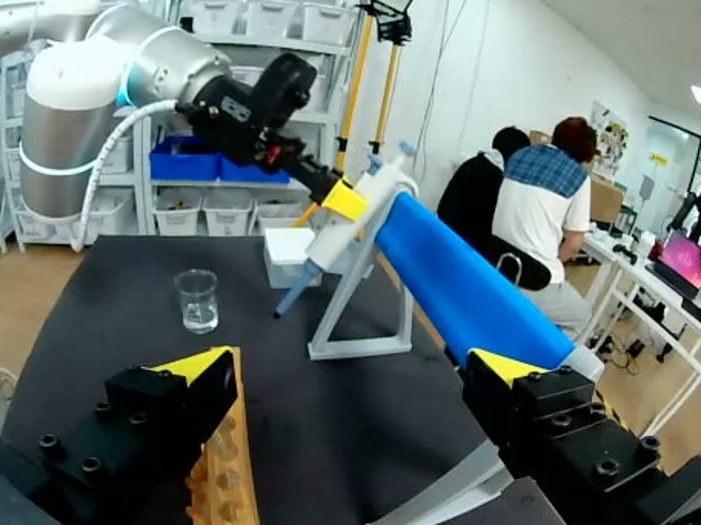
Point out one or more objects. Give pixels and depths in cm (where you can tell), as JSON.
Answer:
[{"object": "glass beaker", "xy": [199, 298]}, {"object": "blue stand", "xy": [460, 289], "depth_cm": 24.4}]

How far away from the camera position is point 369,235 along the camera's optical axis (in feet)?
1.264

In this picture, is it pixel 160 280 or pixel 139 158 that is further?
pixel 139 158

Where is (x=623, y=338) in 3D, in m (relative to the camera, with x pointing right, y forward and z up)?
(2.191, 1.879, -0.665)

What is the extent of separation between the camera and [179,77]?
22.8 centimetres

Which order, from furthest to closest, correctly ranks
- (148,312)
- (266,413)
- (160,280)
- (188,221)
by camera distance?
(188,221)
(160,280)
(148,312)
(266,413)

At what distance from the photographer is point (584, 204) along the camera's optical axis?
0.982 meters

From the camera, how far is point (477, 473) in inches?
6.78

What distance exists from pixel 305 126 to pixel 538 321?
2319 millimetres

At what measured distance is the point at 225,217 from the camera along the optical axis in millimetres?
1918

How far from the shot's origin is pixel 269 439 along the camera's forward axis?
34.3cm

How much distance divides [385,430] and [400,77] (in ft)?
8.098

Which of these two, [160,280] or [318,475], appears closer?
[318,475]

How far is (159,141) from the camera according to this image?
178.5cm

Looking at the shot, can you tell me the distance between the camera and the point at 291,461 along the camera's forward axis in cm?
32.2

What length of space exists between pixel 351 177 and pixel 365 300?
6.515 ft

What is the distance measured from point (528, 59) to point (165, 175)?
3.240 m

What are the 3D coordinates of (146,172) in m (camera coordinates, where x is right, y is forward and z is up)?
(-1.203, 1.587, 0.509)
